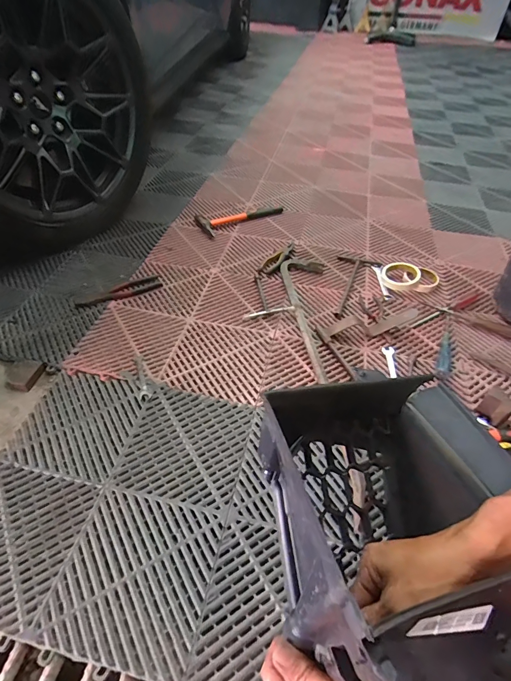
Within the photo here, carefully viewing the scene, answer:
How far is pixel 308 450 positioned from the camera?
0.437 m

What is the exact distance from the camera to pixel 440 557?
0.320 metres

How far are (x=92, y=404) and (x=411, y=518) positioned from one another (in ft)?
1.851

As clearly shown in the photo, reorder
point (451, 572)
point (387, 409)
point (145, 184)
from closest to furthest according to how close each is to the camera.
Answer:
point (451, 572), point (387, 409), point (145, 184)

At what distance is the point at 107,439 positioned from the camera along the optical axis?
65.7 cm

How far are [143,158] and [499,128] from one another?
2.189 metres

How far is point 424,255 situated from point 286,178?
679mm

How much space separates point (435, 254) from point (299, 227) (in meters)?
0.423

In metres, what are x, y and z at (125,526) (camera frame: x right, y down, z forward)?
(-0.194, 0.277, 0.560)

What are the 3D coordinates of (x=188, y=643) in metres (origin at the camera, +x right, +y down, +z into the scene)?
(-0.083, 0.373, 0.464)

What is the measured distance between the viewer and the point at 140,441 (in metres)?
0.653

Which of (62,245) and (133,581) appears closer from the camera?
(133,581)

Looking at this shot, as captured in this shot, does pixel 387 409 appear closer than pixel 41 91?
Yes

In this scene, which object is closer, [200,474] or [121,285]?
[200,474]

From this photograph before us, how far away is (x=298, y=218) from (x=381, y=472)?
100.5 centimetres

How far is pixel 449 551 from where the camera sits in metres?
0.319

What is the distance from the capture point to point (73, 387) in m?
0.734

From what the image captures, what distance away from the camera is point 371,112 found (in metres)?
2.294

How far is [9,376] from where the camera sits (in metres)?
0.739

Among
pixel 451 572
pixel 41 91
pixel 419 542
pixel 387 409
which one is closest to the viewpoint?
pixel 451 572

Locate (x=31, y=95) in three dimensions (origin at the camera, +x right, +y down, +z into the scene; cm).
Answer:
(-54.5, -59.8, 91.8)

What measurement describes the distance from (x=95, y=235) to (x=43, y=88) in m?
0.374

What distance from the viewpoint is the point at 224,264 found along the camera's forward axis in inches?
41.27
